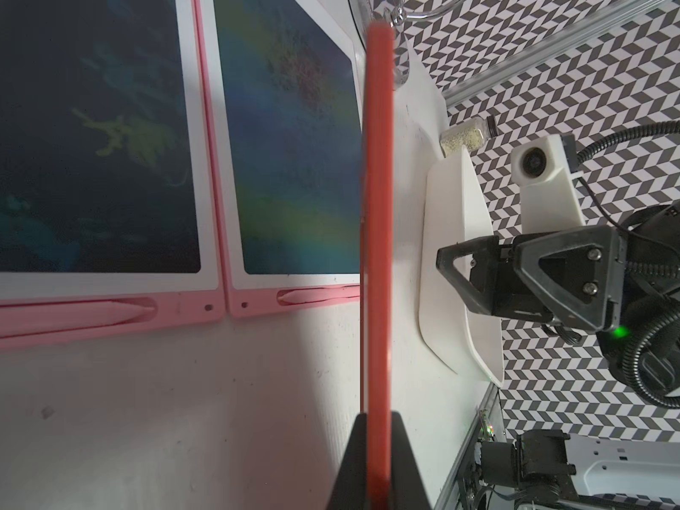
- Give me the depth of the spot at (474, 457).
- 45.1 cm
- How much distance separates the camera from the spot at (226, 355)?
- 16.5 cm
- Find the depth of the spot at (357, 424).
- 8.2 cm
